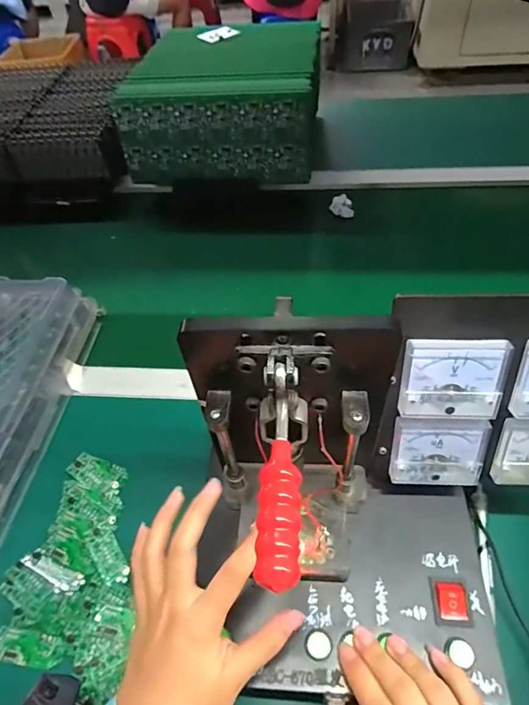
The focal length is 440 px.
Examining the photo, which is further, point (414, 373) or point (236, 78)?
point (236, 78)

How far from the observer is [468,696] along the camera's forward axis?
27.1cm

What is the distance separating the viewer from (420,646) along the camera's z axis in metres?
0.297

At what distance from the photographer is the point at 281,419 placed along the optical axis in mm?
218

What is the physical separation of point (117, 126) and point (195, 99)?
13.6cm

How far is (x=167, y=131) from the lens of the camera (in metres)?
0.690

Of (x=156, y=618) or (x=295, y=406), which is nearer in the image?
(x=295, y=406)

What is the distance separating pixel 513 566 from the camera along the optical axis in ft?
1.320

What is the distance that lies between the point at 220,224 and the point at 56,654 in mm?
617

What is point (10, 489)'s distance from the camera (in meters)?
0.436

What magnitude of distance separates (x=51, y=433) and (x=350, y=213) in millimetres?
536

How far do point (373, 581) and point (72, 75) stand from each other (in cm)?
104.1

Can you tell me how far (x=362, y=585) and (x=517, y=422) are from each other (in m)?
0.163

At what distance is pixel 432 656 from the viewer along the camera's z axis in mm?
291

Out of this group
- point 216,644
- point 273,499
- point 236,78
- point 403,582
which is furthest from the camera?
point 236,78

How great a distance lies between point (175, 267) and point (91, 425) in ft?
1.123

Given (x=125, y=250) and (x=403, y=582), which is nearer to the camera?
(x=403, y=582)

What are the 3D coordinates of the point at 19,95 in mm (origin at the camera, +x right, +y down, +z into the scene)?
(-472, -494, 849)

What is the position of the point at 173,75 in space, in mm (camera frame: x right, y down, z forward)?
(-146, -447, 711)

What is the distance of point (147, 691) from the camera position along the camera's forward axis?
0.271 meters

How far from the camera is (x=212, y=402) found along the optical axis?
11.02 inches

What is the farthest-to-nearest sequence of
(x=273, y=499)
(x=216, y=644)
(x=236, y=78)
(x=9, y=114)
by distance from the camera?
(x=9, y=114) > (x=236, y=78) > (x=216, y=644) > (x=273, y=499)

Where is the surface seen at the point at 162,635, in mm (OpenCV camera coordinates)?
(-64, 177, 276)
